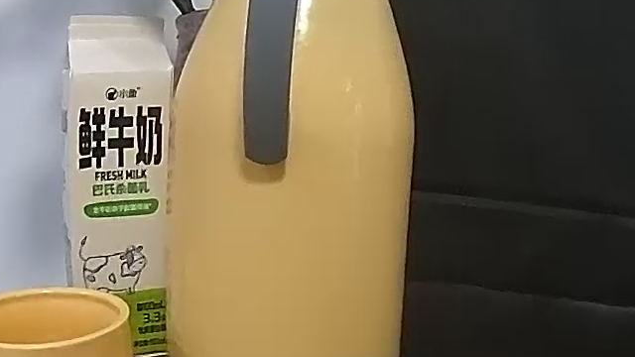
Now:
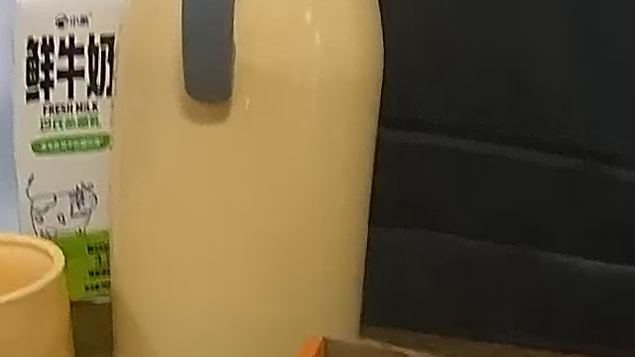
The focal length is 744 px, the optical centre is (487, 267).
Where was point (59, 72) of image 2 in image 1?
[109, 141]
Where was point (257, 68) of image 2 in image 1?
[306, 135]
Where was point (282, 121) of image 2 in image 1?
[330, 180]
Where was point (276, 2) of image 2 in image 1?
[322, 74]
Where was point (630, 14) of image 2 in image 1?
[631, 77]
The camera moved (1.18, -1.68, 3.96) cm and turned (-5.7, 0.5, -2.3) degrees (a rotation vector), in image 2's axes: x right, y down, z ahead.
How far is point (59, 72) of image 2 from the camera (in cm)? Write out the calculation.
Match in image 1: (109, 141)
Lens distortion: too large to triangulate
Estimated depth ≈ 37.3 cm
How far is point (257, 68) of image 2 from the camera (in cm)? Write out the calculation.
Match in image 1: (306, 135)
Lens distortion: too large to triangulate
Estimated depth ≈ 29.4 cm
